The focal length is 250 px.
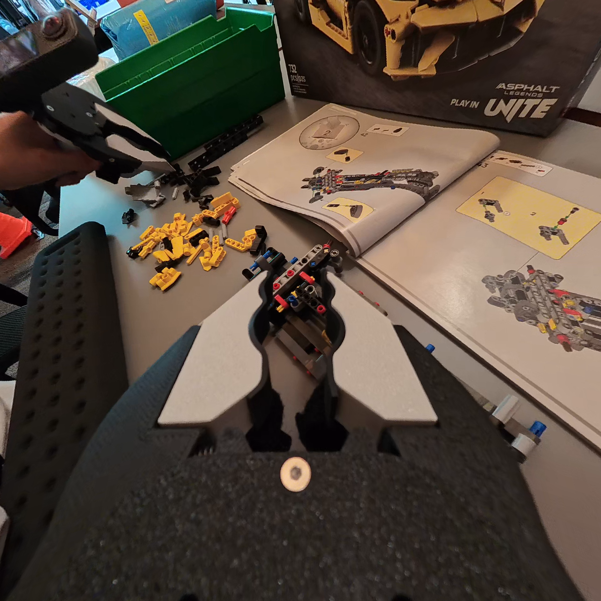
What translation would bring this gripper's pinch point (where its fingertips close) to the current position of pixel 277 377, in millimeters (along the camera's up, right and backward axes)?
(-74, -17, -42)

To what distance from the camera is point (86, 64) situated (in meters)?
0.24

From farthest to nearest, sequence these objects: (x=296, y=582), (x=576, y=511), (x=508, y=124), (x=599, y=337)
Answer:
(x=508, y=124) → (x=599, y=337) → (x=576, y=511) → (x=296, y=582)

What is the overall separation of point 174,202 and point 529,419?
436mm

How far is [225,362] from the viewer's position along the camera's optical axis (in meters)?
0.08

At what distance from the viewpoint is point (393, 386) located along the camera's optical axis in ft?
0.23

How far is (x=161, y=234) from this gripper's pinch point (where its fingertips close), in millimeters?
253

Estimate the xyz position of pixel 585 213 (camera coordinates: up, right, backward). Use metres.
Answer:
(0.068, 0.223, -0.197)

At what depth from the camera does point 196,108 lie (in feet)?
1.29

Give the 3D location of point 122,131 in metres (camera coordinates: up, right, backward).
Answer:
(0.228, -0.240, -0.341)

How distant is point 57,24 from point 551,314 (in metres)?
0.46

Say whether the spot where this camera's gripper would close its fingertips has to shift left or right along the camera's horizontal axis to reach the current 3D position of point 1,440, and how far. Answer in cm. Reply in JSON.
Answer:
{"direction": "left", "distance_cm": 25.5}

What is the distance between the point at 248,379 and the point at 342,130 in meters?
0.39

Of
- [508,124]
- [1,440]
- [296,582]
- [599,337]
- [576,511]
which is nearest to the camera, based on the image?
[296,582]

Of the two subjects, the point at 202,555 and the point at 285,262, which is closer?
the point at 202,555

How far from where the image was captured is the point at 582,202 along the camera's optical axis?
0.665ft

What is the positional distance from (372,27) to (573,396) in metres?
0.40

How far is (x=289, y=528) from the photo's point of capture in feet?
0.14

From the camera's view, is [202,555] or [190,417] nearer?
[202,555]

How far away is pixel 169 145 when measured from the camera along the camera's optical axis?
412 millimetres

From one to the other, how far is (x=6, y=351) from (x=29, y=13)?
12.588 feet

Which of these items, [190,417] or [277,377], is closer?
[190,417]

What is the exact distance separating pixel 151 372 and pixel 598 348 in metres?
0.24

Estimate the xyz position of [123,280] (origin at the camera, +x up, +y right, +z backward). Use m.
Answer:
(0.024, -0.211, -0.300)

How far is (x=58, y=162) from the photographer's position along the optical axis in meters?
0.30

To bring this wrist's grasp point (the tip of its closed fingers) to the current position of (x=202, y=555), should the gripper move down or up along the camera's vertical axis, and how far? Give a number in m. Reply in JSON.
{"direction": "down", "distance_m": 0.056}

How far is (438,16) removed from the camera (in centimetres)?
24.5
